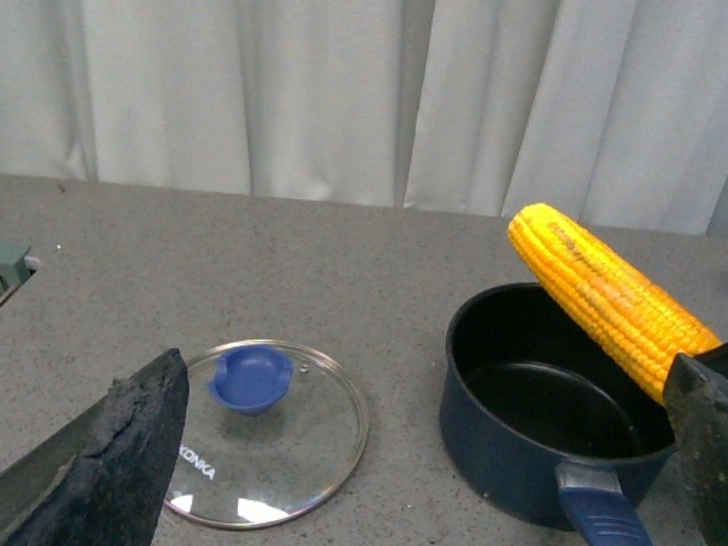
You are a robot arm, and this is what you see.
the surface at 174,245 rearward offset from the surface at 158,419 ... 546 mm.
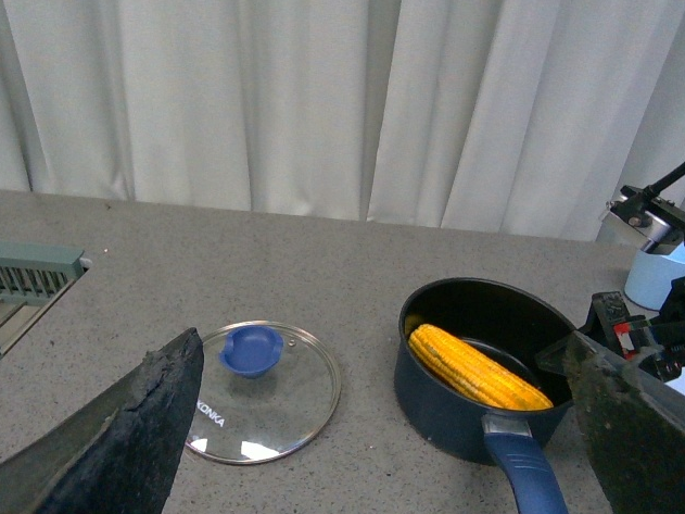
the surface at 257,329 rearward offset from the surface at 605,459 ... 335 mm.
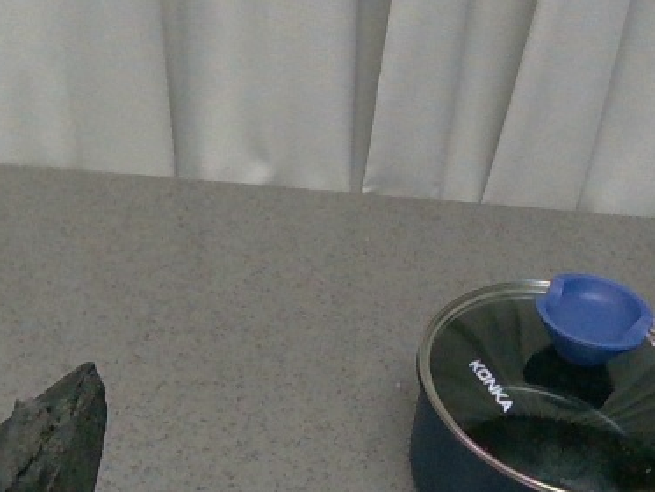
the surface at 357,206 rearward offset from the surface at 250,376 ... 216 mm.
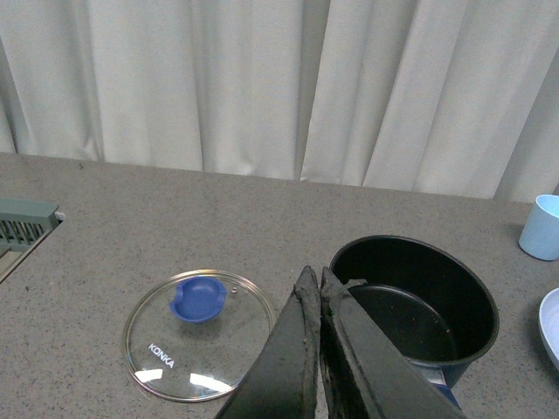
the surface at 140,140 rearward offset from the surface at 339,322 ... 598 mm.
